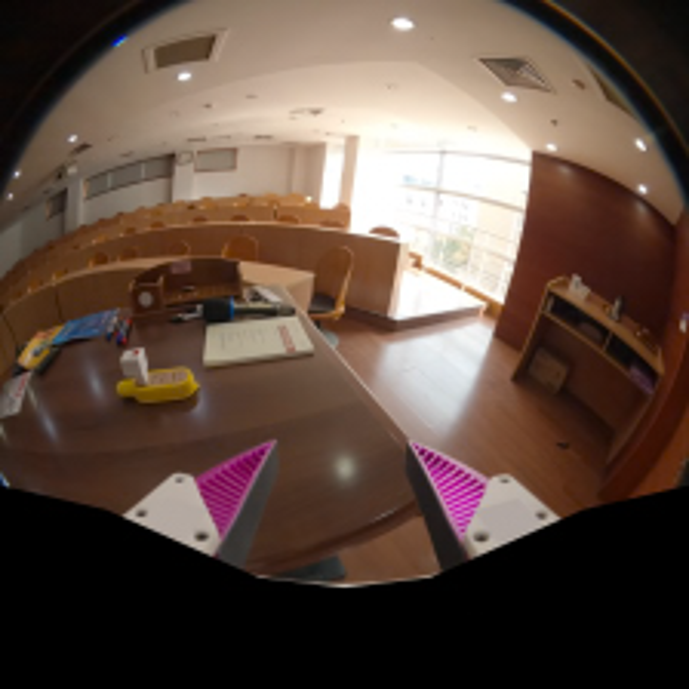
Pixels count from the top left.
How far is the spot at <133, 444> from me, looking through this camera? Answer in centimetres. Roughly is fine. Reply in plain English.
The spot at <133, 444> is at a depth of 32 centimetres.
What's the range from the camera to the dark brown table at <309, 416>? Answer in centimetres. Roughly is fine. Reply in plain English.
In this image, the depth of the dark brown table at <309, 416> is roughly 46 centimetres.
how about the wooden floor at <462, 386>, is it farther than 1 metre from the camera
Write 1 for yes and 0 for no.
1
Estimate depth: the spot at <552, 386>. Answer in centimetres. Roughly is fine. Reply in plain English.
The distance between the lens and the spot at <552, 386> is 220 centimetres.
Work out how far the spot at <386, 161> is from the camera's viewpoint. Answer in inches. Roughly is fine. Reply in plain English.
The spot at <386, 161> lies at roughly 191 inches from the camera.
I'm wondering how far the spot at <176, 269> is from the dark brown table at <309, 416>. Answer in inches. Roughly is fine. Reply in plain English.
The real-world distance between the dark brown table at <309, 416> and the spot at <176, 269> is approximately 28 inches.
